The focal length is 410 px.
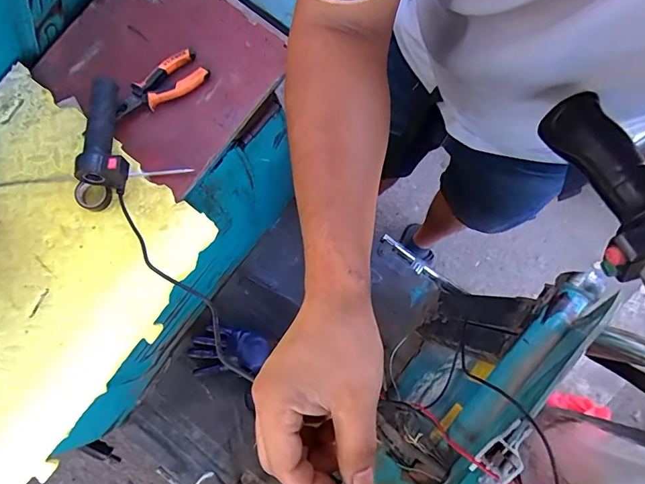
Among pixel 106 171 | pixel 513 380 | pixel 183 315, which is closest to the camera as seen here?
pixel 106 171

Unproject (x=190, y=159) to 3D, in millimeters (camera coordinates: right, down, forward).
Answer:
(-193, -120, 578)

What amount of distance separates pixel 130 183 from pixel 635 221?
1.760 feet

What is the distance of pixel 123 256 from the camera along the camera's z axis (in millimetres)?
542

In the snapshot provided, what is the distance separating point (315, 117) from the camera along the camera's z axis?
0.320 m

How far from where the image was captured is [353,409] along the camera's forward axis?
253mm

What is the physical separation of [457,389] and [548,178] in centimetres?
38.3

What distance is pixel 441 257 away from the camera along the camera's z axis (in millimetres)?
1395

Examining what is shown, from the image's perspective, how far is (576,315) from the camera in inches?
25.17

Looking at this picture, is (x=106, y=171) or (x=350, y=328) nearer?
(x=350, y=328)

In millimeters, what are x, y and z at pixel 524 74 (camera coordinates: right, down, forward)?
(149, -125, 326)

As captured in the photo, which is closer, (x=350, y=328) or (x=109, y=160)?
(x=350, y=328)

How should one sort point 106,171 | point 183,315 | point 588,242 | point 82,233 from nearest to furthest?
point 106,171
point 82,233
point 183,315
point 588,242

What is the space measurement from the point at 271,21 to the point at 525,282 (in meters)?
1.133

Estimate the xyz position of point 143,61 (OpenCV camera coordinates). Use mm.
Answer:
(-264, -264, 576)

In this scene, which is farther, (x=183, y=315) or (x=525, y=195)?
(x=183, y=315)

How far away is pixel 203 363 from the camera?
90.2 centimetres

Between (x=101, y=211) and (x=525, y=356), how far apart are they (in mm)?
643

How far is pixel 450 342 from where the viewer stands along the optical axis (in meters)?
0.803

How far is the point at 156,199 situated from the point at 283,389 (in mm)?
399

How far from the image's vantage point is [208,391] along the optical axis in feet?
3.004

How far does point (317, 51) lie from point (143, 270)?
387mm

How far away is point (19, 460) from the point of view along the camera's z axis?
20.30 inches
